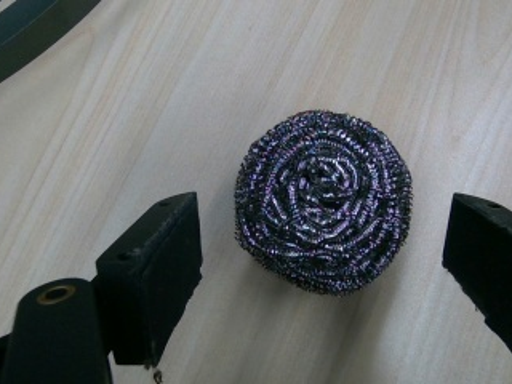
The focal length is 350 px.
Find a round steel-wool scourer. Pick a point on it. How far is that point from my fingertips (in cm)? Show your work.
Where the fingertips would meet: at (322, 215), depth ≈ 11.4 cm
Round steel-wool scourer: at (324, 192), depth ≈ 10.2 cm
Ahead = object depth − fingertip depth = 10.2 − 11.4 = -1.2 cm
Right of the fingertips ≈ -0.1 cm
Down from the fingertips ≈ -0.7 cm
Total distance = √(ahead² + right² + down²) = √((-1.2)² + (-0.1)² + (-0.7)²) = 1.4 cm
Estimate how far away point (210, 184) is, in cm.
14.3
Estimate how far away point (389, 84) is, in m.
0.15
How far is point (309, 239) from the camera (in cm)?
10.0
